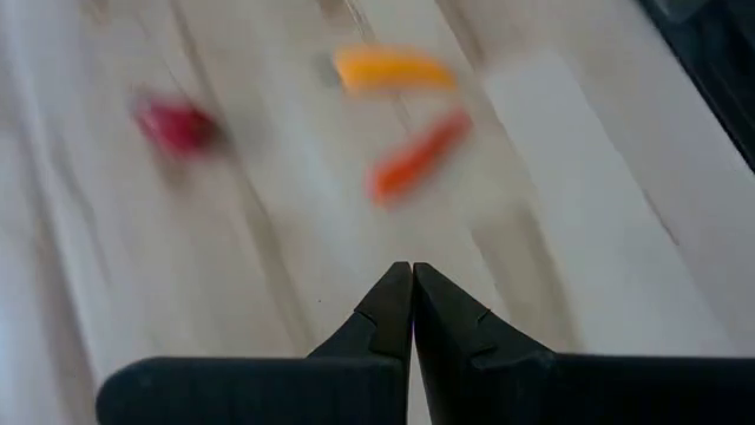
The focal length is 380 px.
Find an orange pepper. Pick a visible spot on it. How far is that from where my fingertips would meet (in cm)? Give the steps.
Where the fingertips would meet: at (415, 282), depth ≈ 11.0 cm
Orange pepper: at (393, 69), depth ≈ 18.5 cm
Forward = object depth − fingertip depth = 18.5 − 11.0 = 7.5 cm
Right of the fingertips ≈ -0.4 cm
Down from the fingertips ≈ -9.0 cm
Total distance = √(forward² + right² + down²) = √(7.5² + (-0.4)² + (-9.0)²) = 11.7 cm
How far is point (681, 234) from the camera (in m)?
0.17
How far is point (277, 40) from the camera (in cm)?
19.9
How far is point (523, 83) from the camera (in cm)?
18.8
